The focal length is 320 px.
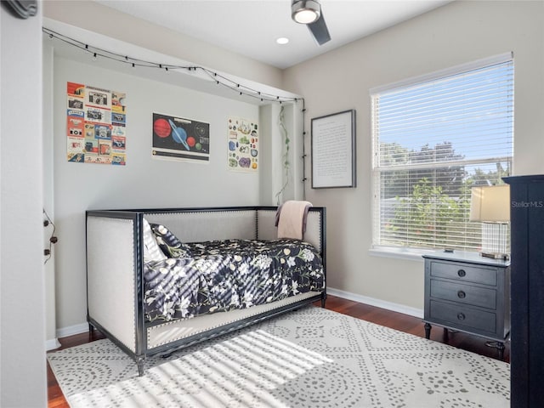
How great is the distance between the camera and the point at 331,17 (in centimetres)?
294

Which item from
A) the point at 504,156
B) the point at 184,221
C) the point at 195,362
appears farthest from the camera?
the point at 184,221

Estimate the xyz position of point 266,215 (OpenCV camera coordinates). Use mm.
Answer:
(-65, 135, 3783)

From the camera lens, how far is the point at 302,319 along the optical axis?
284 centimetres

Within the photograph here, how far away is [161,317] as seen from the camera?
200 centimetres

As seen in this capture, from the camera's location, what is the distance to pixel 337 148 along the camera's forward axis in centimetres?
356

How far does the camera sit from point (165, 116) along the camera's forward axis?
10.3 feet

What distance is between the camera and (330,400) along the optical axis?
5.52 feet

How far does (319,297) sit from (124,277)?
186cm

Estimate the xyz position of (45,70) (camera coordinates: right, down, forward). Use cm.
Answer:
(-164, -96, 233)

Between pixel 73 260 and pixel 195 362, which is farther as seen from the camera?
pixel 73 260

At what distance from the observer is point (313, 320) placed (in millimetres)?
2814

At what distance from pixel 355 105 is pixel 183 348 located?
280 cm

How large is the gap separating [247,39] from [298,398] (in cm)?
325

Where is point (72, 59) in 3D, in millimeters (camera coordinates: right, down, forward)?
(-1594, -1159, 2566)

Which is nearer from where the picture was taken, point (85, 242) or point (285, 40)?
point (85, 242)

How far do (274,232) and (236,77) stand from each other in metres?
1.72

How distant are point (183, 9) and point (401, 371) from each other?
326 centimetres

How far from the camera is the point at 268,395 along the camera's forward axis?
173 cm

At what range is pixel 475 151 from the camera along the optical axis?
2.62 metres

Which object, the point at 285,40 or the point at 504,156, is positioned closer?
the point at 504,156

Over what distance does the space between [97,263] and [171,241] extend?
61 cm

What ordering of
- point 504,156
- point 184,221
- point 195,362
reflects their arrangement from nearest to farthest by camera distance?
point 195,362, point 504,156, point 184,221
